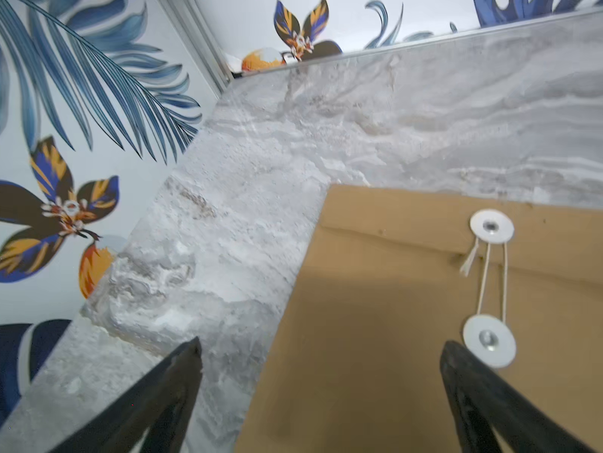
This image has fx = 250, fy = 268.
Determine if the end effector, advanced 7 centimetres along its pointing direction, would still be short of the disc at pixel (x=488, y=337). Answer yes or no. No
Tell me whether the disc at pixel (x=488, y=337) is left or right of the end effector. My answer: right.
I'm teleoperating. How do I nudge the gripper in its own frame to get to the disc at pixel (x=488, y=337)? Move 9.2 centimetres right, 3.1 centimetres down and 3.3 centimetres forward.
